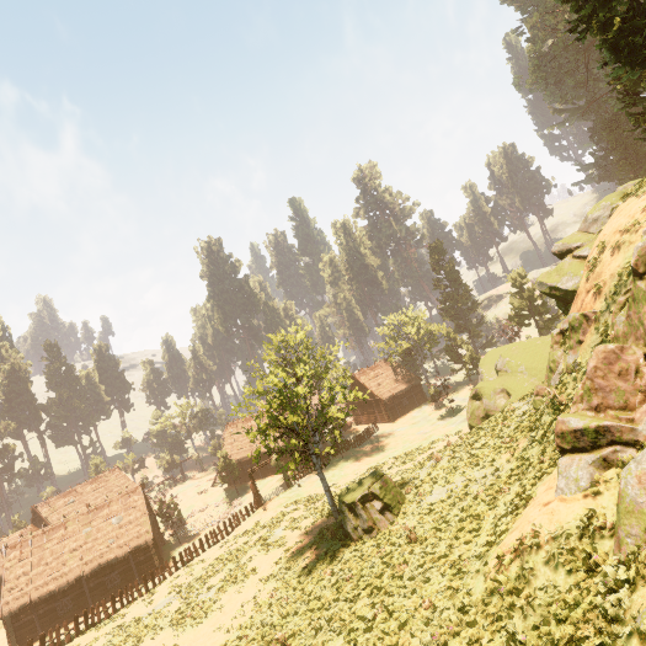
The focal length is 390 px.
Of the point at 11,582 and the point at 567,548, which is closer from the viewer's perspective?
the point at 567,548

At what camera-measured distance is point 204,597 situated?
25.2m

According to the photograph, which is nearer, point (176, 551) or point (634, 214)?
point (634, 214)

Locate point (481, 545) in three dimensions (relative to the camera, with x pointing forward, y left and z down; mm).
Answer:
(14161, -5459, 7657)

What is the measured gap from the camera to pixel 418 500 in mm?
21259

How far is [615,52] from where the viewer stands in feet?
55.8

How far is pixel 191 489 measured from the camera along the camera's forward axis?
63.5 metres

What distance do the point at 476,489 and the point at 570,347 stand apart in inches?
292

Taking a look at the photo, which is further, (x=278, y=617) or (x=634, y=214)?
(x=278, y=617)

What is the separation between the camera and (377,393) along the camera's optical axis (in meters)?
57.0

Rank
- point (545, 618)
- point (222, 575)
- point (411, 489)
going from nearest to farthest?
point (545, 618)
point (411, 489)
point (222, 575)

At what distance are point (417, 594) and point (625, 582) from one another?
803cm

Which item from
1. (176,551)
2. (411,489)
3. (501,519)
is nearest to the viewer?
(501,519)

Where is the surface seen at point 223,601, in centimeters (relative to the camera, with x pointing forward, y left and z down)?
(2413, 602, 1662)

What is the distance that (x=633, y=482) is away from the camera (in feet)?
27.5

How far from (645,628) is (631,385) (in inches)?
286

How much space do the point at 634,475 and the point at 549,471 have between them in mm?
6054

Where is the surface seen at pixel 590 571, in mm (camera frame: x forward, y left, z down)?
(9172, -5886, 5468)

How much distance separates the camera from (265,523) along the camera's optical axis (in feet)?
111

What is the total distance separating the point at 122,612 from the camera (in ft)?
91.7

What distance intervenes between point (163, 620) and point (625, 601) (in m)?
26.9

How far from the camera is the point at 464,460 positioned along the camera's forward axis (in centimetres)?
2194

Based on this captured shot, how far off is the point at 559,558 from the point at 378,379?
162ft
